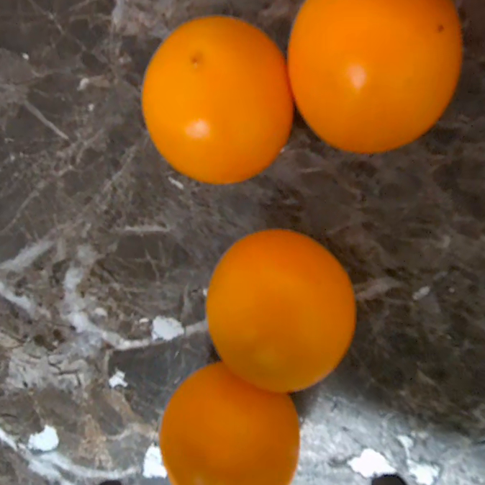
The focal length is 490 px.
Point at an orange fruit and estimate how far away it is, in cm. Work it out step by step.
Position in the image: (378, 32)
Endpoints: (289, 62), (461, 51)
Size in pixels = √((461 - 289)² + (62 - 51)²) = 172 px
Real size ≈ 3.1 cm
Depth = focal length × real size / size in pixels = 490 × 3.1 / 172 = 8.8 cm
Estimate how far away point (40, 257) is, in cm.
14.7
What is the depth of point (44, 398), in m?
0.153
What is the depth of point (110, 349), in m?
0.143
